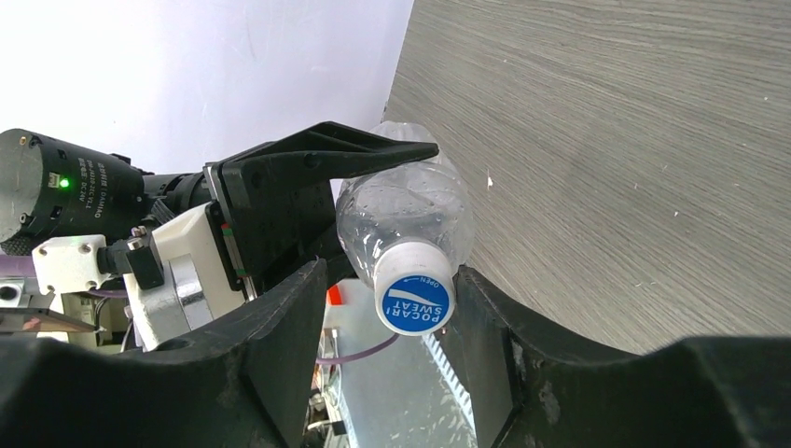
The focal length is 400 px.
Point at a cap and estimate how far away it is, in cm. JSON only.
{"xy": [413, 271], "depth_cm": 14.1}
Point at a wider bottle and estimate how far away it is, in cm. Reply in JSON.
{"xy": [405, 210], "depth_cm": 18.3}
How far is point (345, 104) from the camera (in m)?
0.737
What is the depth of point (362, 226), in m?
0.189
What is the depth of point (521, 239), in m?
0.393
